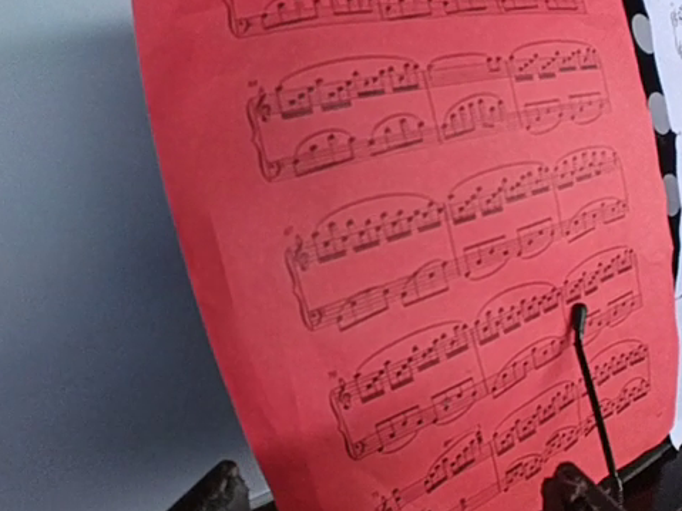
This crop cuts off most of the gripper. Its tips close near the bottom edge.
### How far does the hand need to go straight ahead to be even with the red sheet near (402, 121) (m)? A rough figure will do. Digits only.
0.09

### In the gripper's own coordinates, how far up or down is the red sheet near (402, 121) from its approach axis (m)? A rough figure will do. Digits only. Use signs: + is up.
0.06

